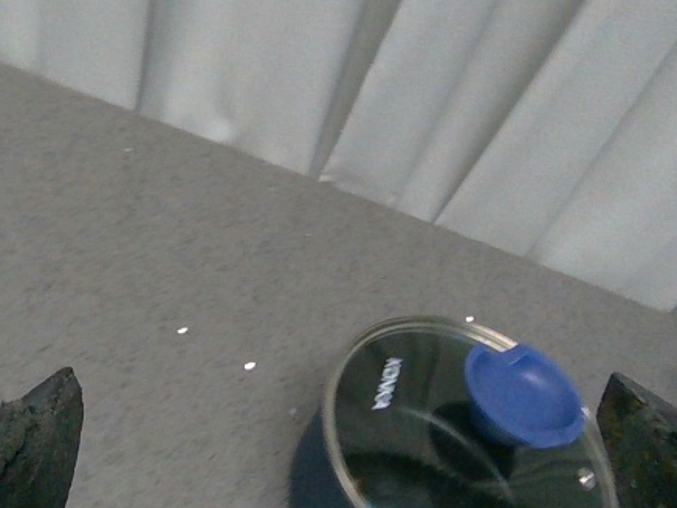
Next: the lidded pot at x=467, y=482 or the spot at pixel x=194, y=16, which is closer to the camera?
The lidded pot at x=467, y=482 is nearer the lens.
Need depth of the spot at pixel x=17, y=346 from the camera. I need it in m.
That's 0.371 m.
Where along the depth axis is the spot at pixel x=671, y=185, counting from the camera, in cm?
It's 58.7 cm away.
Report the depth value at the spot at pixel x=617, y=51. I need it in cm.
I'd say 50.8 cm.
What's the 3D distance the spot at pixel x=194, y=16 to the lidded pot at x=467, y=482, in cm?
Best guess: 45.4 cm.
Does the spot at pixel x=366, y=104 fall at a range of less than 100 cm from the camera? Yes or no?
Yes
